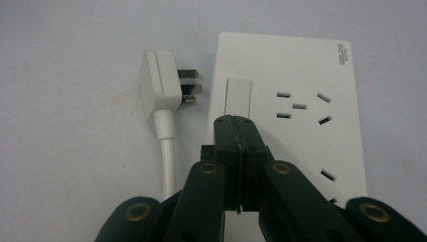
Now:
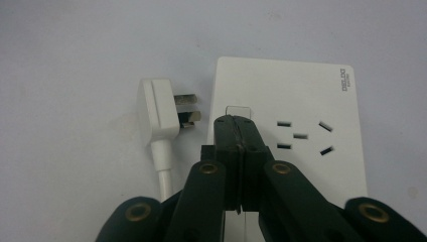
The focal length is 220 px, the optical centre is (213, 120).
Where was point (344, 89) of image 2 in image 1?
[342, 63]
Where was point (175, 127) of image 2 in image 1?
[178, 96]
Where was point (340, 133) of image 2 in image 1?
[338, 104]
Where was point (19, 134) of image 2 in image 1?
[22, 108]
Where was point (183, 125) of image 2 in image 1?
[185, 99]
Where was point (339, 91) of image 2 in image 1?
[337, 64]
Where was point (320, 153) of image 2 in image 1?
[318, 123]
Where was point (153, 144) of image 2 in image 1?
[156, 114]
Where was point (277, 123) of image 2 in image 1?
[276, 94]
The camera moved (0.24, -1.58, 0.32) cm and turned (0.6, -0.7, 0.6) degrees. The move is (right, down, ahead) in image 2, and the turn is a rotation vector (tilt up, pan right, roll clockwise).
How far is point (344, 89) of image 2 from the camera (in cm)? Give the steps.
In image 1: (342, 63)
Lens distortion: small
Without the rotation = (342, 63) rotated by (-0.6, 0.7, -0.6) degrees = (345, 64)
Disparity in y = 64 - 89 = -25 px
Pixels from centre = 64 - 120 = -56 px
Depth = (focal length * move down - pixels from centre * move ahead) / disparity = (220 * (-1.58) - (-56) * 0.32) / (-25) = (-347.6 - (-17.92)) / (-25) = -329.68 / (-25) = 13.2 cm
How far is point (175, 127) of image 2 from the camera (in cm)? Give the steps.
In image 1: (178, 96)
Lens distortion: small
Without the rotation = (178, 96) rotated by (-0.6, 0.7, -0.6) degrees = (181, 99)
Disparity in y = 99 - 127 = -28 px
Pixels from centre = 99 - 120 = -21 px
Depth = (focal length * move down - pixels from centre * move ahead) / disparity = (220 * (-1.58) - (-21) * 0.32) / (-28) = (-347.6 - (-6.72)) / (-28) = -340.88 / (-28) = 12.2 cm
